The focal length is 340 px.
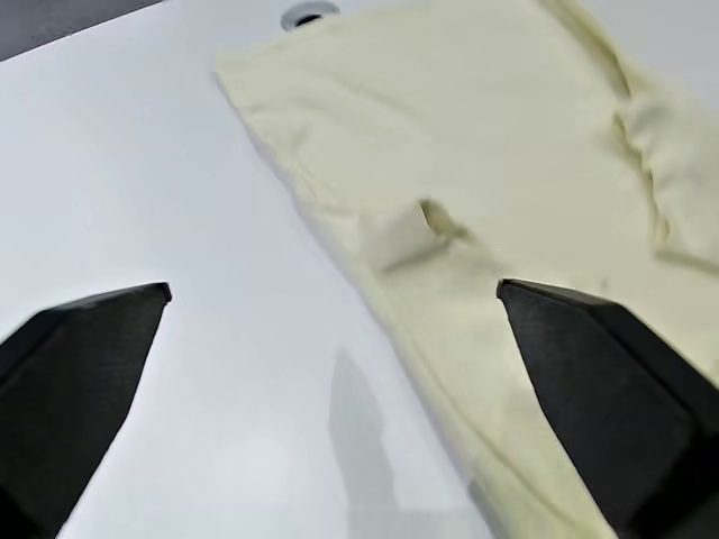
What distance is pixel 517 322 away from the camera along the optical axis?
0.092m

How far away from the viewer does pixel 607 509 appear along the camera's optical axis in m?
0.060

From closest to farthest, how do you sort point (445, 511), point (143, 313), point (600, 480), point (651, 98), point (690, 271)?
point (600, 480) < point (143, 313) < point (445, 511) < point (690, 271) < point (651, 98)

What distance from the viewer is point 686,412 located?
48mm

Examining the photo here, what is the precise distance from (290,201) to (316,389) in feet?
0.464

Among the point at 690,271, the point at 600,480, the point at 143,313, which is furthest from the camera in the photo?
the point at 690,271

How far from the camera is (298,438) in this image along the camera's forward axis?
0.573 ft

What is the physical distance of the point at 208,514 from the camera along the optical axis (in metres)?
0.161

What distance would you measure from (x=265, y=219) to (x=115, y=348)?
18.3 cm

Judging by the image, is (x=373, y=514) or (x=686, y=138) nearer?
(x=373, y=514)

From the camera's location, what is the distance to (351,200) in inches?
9.76

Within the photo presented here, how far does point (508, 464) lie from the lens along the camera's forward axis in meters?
0.160

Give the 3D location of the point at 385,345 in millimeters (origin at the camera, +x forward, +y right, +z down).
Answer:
(194, 15, 33)

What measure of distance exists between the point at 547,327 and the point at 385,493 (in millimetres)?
124

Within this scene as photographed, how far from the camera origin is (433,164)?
25.9 centimetres

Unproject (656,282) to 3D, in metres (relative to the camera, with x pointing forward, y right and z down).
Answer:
(0.203, 0.178, -0.003)

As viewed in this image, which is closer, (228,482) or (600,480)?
(600,480)

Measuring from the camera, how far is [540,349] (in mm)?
81

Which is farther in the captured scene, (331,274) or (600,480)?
(331,274)

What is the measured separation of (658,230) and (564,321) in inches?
8.47

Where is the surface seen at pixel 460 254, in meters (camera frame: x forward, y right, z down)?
(0.215, 0.064, -0.021)

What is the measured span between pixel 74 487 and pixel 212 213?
220 mm
